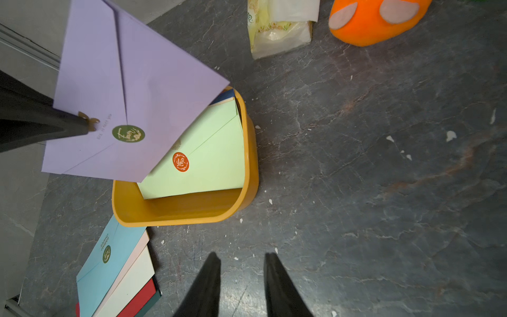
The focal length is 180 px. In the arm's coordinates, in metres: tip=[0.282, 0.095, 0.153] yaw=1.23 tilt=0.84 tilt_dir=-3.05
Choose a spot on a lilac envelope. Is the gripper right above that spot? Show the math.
Lilac envelope: pixel (131, 79)
Going straight down, the gripper lands at: (294, 234)
Error right in the image ≈ -0.088 m
Error up in the image ≈ 0.117 m
Image right, in the arm's axes = (cos(yaw), sin(yaw)) = (cos(1.23), sin(1.23)) = (0.334, 0.942)
Image up, in the arm's axes = (-sin(yaw), cos(yaw)) = (-0.942, 0.334)
Move = error right × image right + error up × image up = -0.088 × (0.334, 0.942) + 0.117 × (-0.942, 0.334) = (-0.140, -0.044) m
Goal = tip + move = (0.282, 0.095) + (-0.140, -0.044) = (0.142, 0.051) m
Length of the move = √((-0.140)² + (-0.044)²) = 0.147 m
Lined up (within 0.02 m)? 0.147 ≥ 0.02, so no
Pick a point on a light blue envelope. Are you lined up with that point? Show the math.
Light blue envelope: pixel (111, 251)
Going straight down, the gripper lands at: (294, 234)
Error right in the image ≈ -0.363 m
Error up in the image ≈ -0.048 m
Image right, in the arm's axes = (cos(yaw), sin(yaw)) = (cos(1.23), sin(1.23)) = (0.334, 0.942)
Image up, in the arm's axes = (-sin(yaw), cos(yaw)) = (-0.942, 0.334)
Move = error right × image right + error up × image up = -0.363 × (0.334, 0.942) + (-0.048) × (-0.942, 0.334) = (-0.076, -0.358) m
Goal = tip + move = (0.282, 0.095) + (-0.076, -0.358) = (0.206, -0.263) m
Length of the move = √((-0.076)² + (-0.358)²) = 0.366 m
Lined up (within 0.02 m)? 0.366 ≥ 0.02, so no
